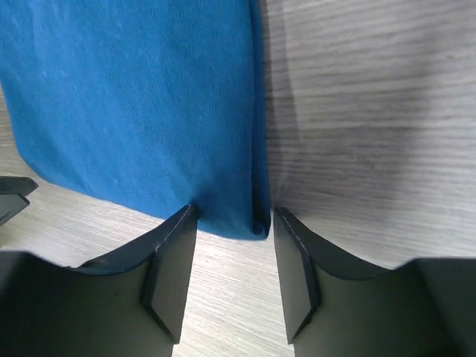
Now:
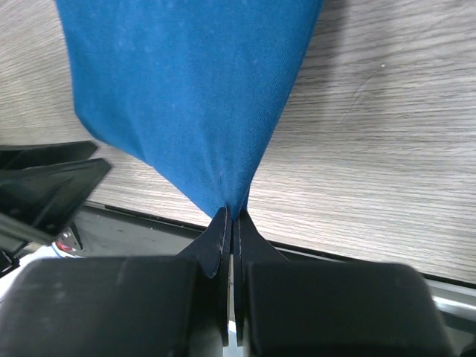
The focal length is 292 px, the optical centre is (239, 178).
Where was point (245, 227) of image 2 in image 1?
on the gripper
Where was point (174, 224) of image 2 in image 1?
out of view
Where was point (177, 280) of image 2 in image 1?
on the gripper
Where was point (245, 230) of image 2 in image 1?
on the gripper
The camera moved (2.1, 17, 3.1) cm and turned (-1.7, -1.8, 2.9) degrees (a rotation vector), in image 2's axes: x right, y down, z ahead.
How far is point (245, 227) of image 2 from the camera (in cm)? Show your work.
Match in image 1: it moves with the camera, so can't triangulate
Depth ≈ 11.1 cm
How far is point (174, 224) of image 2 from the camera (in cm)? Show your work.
Match in image 1: out of view, so can't triangulate
Depth ≈ 30.3 cm
